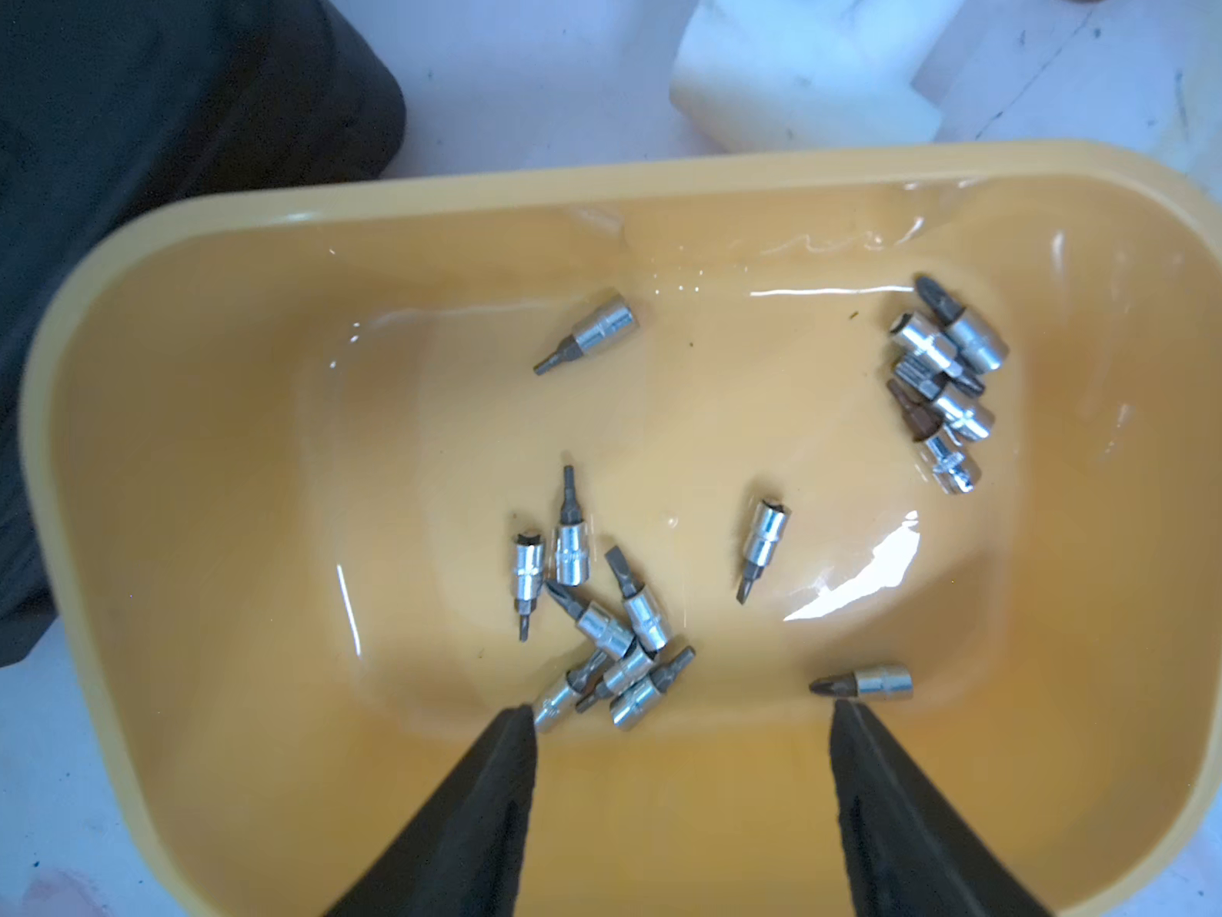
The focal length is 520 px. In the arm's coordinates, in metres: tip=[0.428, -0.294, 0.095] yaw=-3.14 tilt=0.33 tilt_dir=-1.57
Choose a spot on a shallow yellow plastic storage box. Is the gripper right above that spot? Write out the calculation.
Shallow yellow plastic storage box: at (300, 440)
Where the gripper would land: (683, 573)
Gap right in the picture ~ -0.114 m
Gap up in the picture ~ 0.043 m
Picture right, in the arm's axes = (cos(yaw), sin(yaw)) = (cos(-3.14), sin(-3.14)) = (-1.000, -0.002)
Picture up, in the arm's axes = (-sin(yaw), cos(yaw)) = (0.002, -1.000)
Move = gap right * picture right + gap up * picture up = -0.114 * (-1.000, -0.002) + 0.043 * (0.002, -1.000) = (0.114, -0.043) m
Goal = tip + move = (0.428, -0.294) + (0.114, -0.043) = (0.542, -0.337) m
Length of the move = sqrt(0.114**2 + (-0.043)**2) = 0.122 m
Lined up (within 0.02 m)? 0.122 >= 0.02, so no
